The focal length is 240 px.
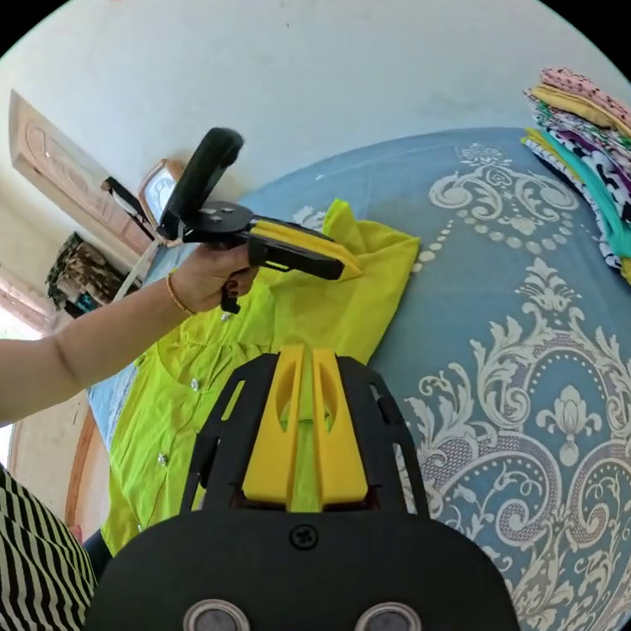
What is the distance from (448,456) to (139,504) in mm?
428

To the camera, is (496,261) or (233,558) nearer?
(233,558)

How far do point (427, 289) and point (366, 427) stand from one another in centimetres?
19.0

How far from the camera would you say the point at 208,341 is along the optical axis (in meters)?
0.355

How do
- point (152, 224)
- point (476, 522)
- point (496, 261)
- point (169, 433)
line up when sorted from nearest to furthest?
1. point (476, 522)
2. point (496, 261)
3. point (169, 433)
4. point (152, 224)

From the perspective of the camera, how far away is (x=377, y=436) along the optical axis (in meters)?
0.070

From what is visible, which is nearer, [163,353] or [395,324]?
[395,324]

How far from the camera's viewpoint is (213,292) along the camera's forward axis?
24.1cm

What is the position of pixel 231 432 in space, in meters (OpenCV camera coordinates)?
(-0.027, 0.038, 0.068)

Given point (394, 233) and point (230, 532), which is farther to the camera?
point (394, 233)

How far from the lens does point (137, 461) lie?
28.2 centimetres

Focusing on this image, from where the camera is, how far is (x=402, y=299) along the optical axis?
23.2cm

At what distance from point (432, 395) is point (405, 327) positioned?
69 millimetres

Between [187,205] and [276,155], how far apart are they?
57.9 cm

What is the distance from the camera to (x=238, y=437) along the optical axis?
0.217ft

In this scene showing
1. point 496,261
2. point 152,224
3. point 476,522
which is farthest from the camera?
point 152,224

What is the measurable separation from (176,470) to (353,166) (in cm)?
63.9

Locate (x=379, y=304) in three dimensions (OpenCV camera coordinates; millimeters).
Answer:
(62, -11, 225)

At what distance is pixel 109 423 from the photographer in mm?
433

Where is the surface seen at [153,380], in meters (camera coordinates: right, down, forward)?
(-0.325, 0.120, 0.392)

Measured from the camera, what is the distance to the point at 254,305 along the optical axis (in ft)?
1.120

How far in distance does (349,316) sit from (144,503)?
40.0 centimetres

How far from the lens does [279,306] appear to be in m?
0.295
